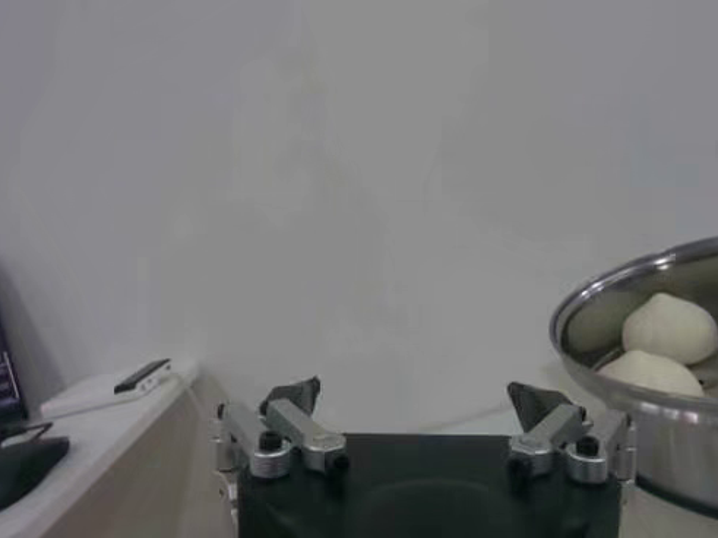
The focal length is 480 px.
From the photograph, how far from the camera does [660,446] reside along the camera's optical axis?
0.846 ft

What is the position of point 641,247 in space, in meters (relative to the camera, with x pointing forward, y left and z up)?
(0.613, -0.376, 0.028)

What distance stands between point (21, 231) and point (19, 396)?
0.761ft

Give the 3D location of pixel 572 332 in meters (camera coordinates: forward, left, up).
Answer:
(0.408, -0.188, -0.056)

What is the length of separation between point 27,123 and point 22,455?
0.447m

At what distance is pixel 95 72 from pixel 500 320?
0.634m

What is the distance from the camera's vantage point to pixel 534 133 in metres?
0.605

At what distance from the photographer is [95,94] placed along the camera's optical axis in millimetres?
669

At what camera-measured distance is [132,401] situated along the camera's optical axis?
2.061ft

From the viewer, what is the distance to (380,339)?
673 mm

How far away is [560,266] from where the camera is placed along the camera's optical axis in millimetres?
628

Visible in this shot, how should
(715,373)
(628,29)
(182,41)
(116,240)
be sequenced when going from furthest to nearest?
(116,240) → (182,41) → (628,29) → (715,373)

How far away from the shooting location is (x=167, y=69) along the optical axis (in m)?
0.651

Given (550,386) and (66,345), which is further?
(66,345)

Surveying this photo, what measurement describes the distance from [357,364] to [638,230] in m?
0.421

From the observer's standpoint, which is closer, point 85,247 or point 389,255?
point 389,255

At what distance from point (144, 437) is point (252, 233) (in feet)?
1.167

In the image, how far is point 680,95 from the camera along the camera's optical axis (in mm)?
575

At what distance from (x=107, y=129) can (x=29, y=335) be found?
328 mm

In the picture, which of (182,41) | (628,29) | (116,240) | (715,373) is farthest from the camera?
(116,240)

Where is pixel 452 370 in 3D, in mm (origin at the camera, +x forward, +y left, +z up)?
(666, -132, -142)

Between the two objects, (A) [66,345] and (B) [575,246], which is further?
(A) [66,345]

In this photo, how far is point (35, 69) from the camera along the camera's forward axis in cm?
67.4
